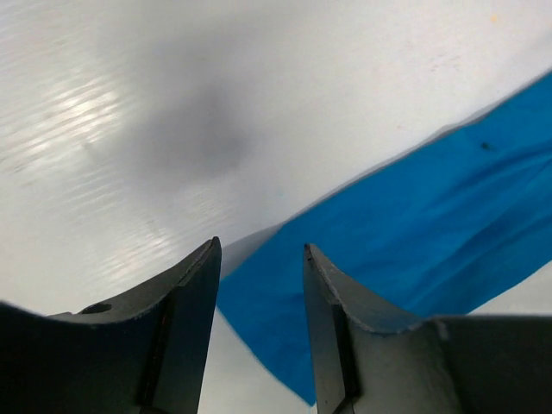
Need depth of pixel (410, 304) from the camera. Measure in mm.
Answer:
Roughly 306 mm.
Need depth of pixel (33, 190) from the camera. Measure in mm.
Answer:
Roughly 184 mm.
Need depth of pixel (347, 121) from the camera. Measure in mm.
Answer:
Roughly 236 mm.
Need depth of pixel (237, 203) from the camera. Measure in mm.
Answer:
Roughly 228 mm.
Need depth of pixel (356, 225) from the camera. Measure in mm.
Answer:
Roughly 249 mm.
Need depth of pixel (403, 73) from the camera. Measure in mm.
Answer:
Roughly 239 mm.
